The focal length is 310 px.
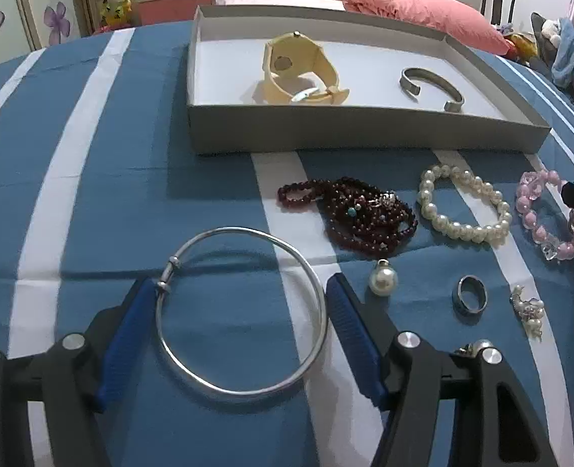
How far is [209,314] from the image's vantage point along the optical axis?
0.400ft

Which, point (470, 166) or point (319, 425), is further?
point (470, 166)

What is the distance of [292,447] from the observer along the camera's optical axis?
97 millimetres

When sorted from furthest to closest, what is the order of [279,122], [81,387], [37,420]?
[279,122]
[37,420]
[81,387]

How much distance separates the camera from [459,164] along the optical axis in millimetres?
200

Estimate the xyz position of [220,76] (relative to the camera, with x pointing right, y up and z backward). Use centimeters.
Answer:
(-5.1, 12.6, -22.3)

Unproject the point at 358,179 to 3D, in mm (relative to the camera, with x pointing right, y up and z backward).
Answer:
(41, 30, -171)

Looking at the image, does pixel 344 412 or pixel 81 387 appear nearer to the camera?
pixel 81 387

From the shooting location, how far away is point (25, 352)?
9.3 cm

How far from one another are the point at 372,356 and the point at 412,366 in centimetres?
1.2

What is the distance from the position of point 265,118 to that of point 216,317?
0.102 m

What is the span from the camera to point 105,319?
0.080 m

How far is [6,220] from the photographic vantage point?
0.411 feet

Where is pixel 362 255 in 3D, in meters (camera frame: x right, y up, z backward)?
(0.037, -0.011, -0.147)

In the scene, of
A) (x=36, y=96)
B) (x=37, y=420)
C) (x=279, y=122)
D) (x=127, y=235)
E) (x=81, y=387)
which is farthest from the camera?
(x=36, y=96)

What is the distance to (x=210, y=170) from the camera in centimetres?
16.5

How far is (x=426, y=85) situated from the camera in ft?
0.860

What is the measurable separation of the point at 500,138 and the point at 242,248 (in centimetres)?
22.4

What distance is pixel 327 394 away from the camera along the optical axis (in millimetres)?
110

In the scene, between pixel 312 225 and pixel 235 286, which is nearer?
pixel 235 286

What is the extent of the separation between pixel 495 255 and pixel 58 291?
237mm

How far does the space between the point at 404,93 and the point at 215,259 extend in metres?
0.222

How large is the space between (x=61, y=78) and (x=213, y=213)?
0.774 feet
